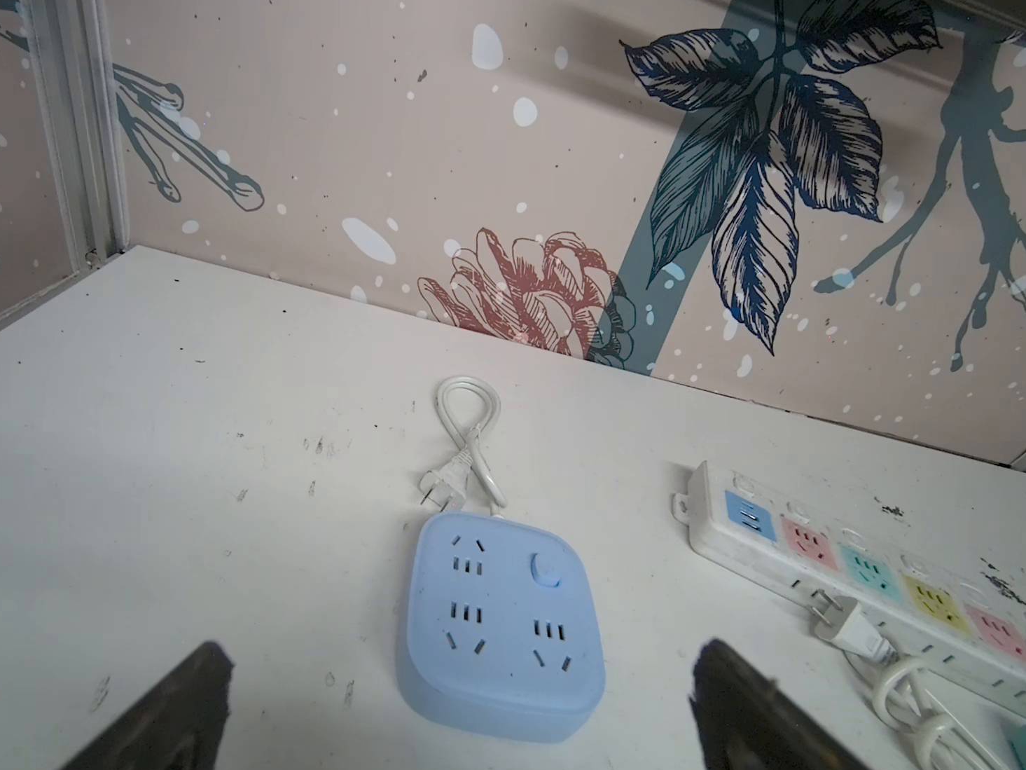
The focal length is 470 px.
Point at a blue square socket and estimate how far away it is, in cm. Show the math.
Pixel: (506, 625)
Edges: (405, 609), (602, 648)
Size in the image = √((602 − 405)² + (648 − 609)²) = 201 px
Real size ≈ 9.8 cm
Distance = focal length × real size / size in the image = 470 × 9.8 / 201 = 22.9 cm
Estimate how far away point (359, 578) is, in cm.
25.9
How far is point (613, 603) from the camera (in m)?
0.290
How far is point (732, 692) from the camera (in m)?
0.081
